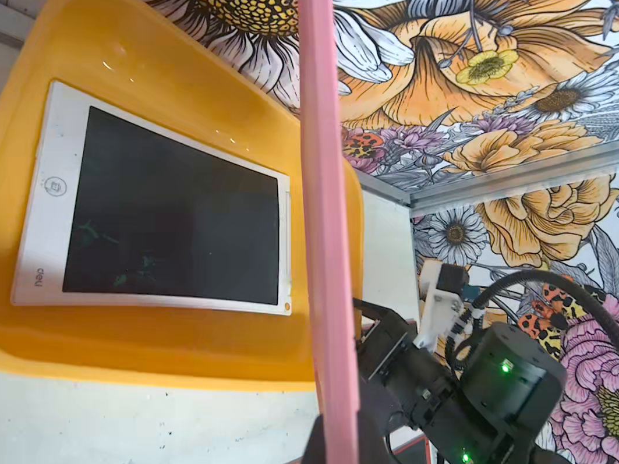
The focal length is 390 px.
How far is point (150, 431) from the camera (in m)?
0.311
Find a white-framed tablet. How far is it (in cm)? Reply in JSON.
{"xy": [157, 223], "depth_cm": 33.5}
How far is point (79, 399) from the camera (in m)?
0.278
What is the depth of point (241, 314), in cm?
39.0
